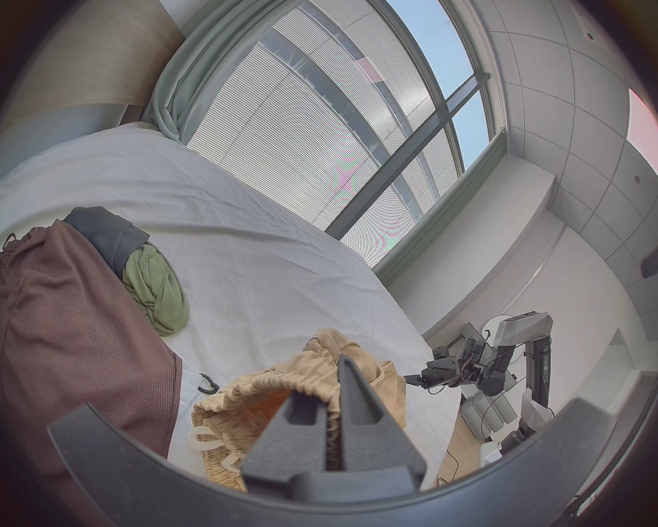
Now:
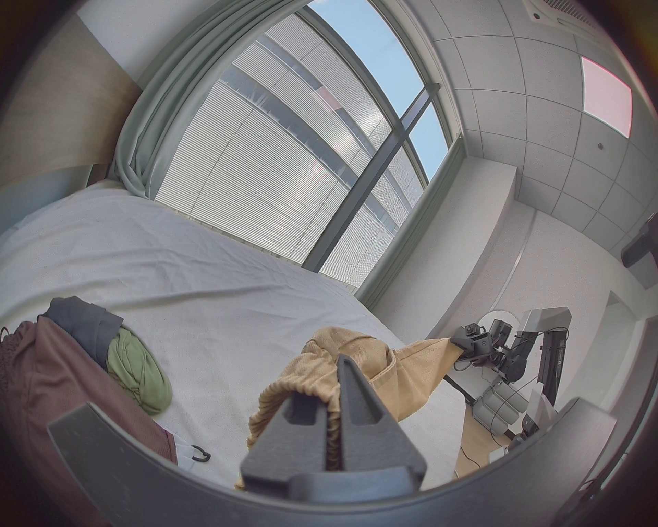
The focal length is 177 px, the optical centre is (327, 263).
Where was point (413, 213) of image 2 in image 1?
[441, 202]
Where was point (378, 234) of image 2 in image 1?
[402, 218]
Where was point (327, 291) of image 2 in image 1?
[347, 258]
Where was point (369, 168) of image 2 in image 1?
[403, 149]
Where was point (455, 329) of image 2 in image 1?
[461, 325]
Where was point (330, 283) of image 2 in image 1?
[351, 253]
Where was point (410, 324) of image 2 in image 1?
[419, 310]
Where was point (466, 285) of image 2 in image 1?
[481, 282]
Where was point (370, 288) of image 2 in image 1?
[387, 266]
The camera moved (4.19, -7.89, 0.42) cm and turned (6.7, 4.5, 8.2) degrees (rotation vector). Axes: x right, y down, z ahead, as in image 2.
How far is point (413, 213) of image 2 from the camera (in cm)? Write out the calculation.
In image 1: (441, 202)
Lens distortion: too large to triangulate
Depth ≈ 185.4 cm
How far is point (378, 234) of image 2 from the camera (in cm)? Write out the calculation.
In image 1: (402, 218)
Lens distortion: small
Without the rotation = (402, 218) rotated by (-6.7, -4.5, -8.2) degrees = (379, 232)
Shift in y = 232 - 234 = -2 px, too small to triangulate
Depth ≈ 186.2 cm
